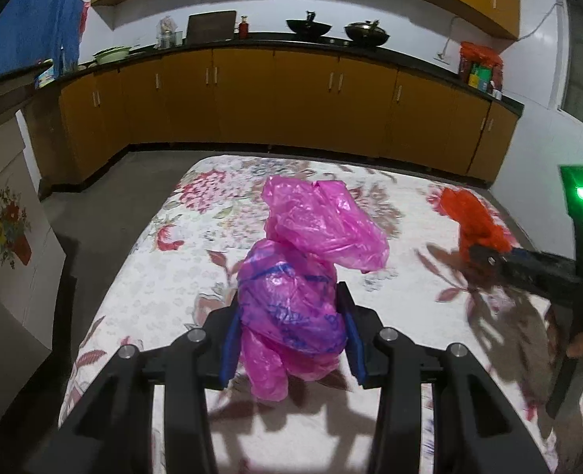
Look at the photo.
Is a crumpled pink plastic bag visible? yes
How far does the spot at pixel (x=159, y=75) lie from the point of view of this shot? 1168 millimetres
Where in the image do you see the floral tablecloth, and how far from the camera (in mm)? It may not be in the frame, in which case answer "skip". (x=168, y=284), 191 millimetres
So which is further, the spot at pixel (x=88, y=205) or the spot at pixel (x=278, y=427)? the spot at pixel (x=88, y=205)
